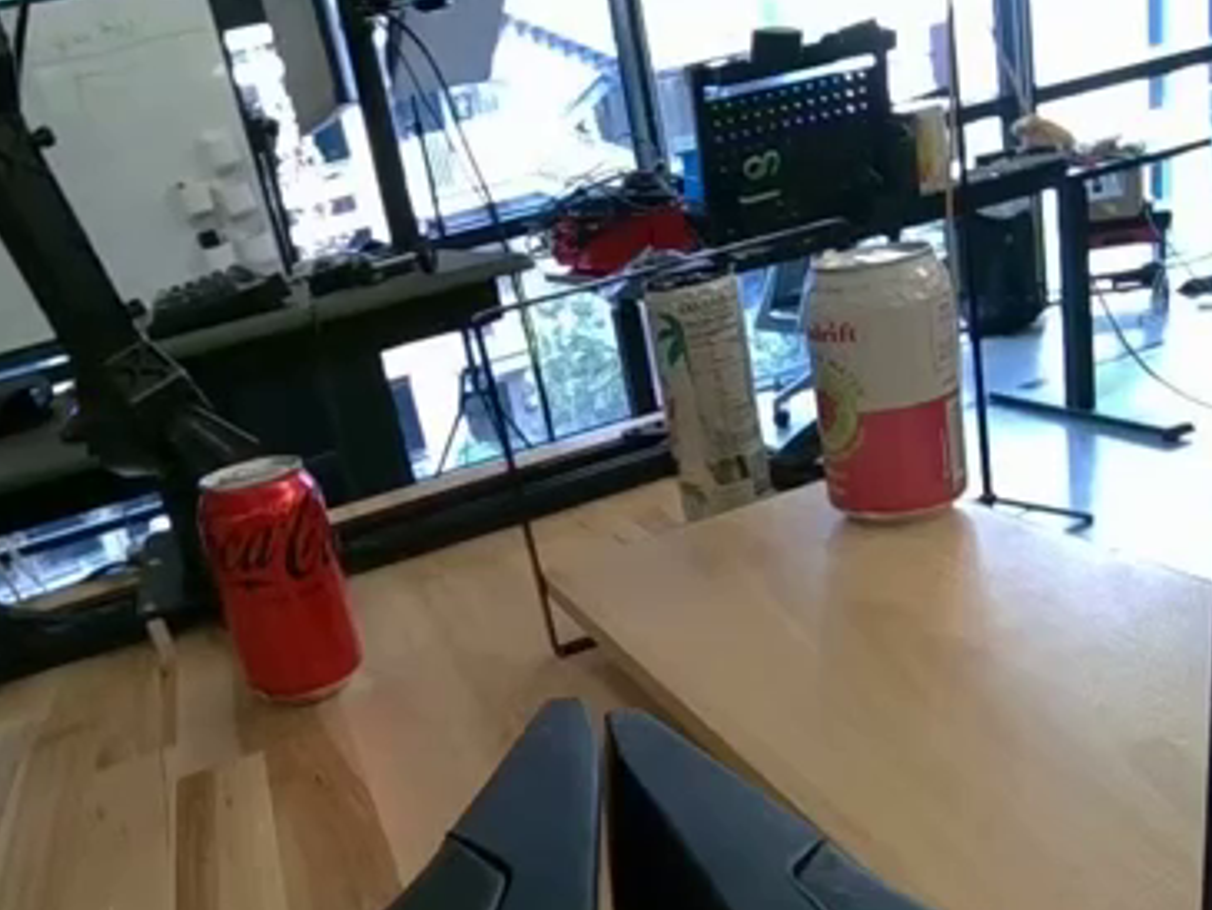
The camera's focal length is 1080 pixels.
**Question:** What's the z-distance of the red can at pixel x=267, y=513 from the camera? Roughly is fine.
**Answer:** 54 centimeters

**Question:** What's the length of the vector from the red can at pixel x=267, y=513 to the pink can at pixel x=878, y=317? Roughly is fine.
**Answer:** 30 centimeters

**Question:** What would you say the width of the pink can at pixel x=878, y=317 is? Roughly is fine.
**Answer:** 6 centimeters

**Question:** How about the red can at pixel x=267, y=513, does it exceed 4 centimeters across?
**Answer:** yes

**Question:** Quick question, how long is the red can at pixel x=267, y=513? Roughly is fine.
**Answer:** 13 centimeters

